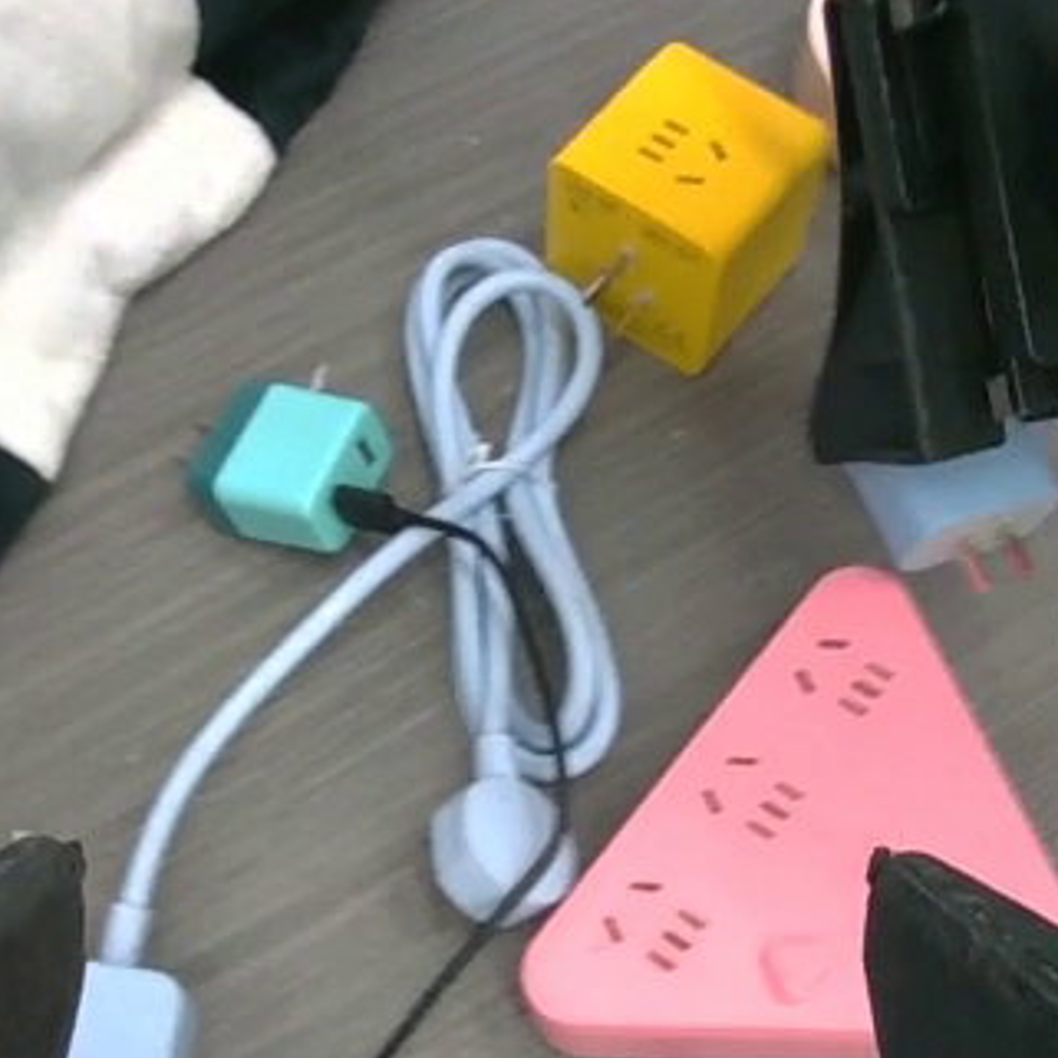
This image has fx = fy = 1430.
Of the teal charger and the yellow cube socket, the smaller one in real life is the teal charger.
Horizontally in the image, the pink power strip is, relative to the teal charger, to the right.
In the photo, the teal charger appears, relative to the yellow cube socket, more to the left.
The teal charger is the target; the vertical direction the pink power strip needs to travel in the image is up.
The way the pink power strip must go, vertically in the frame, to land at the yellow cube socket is up.
